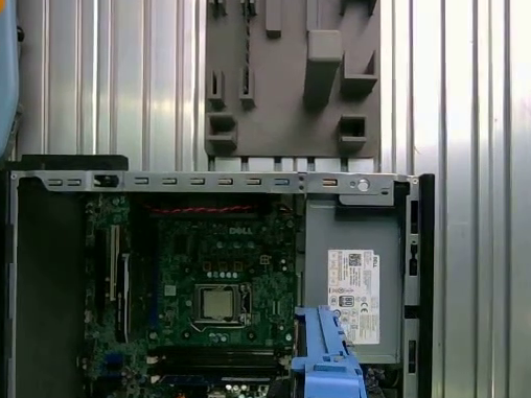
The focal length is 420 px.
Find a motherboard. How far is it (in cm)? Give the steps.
Position in the image: (191, 284)
Opposite edges: (85, 297), (294, 302)
Apparent size = sqrt((294 - 85)**2 + (302 - 297)**2) = 209 px
Physical size ~ 24.2 cm
Distance = focal length * physical size / apparent size = 420 * 24.2 / 209 = 48.6 cm
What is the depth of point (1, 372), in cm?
32.2
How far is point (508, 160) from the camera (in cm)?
50.0
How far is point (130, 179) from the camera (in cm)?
32.2
